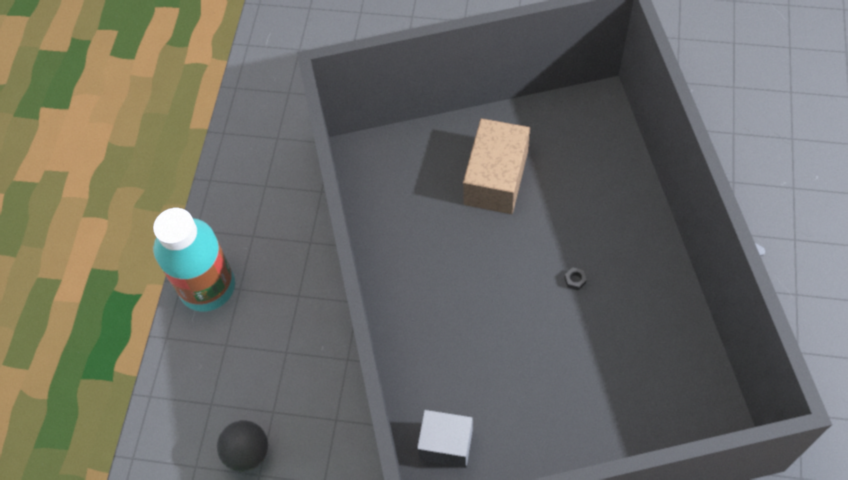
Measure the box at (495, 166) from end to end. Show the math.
Physical size ≈ 7.7 cm
Opposite edges: (485, 208), (506, 123)
Size in pixels = √((506 - 485)² + (208 - 123)²) = 88 px
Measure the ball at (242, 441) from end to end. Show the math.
Physical size ≈ 3.9 cm
Opposite edges: (242, 420), (242, 471)
Size in pixels = 471 - 420 = 51 px
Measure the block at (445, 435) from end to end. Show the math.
Physical size ≈ 3.9 cm
Opposite edges: (441, 463), (449, 414)
Size in pixels = √((449 - 441)² + (463 - 414)²) = 50 px
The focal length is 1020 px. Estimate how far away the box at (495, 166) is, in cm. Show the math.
Depth = focal length · physical size / size in pixels = 1020 · 7.7 / 88 = 89.2 cm
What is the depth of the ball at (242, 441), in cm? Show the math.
Depth = focal length · physical size / size in pixels = 1020 · 3.9 / 51 = 78.0 cm
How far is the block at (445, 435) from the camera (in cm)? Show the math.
Depth = focal length · physical size / size in pixels = 1020 · 3.9 / 50 = 79.6 cm
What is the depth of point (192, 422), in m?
0.827
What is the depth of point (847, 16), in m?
0.986
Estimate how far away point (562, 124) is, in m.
0.940
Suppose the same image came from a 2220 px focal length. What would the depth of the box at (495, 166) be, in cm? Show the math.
Depth = focal length · physical size / size in pixels = 2220 · 7.7 / 88 = 194.2 cm
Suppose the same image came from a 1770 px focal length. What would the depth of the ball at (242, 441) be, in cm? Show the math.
Depth = focal length · physical size / size in pixels = 1770 · 3.9 / 51 = 135.4 cm
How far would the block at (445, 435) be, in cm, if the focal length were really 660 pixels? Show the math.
Depth = focal length · physical size / size in pixels = 660 · 3.9 / 50 = 51.5 cm
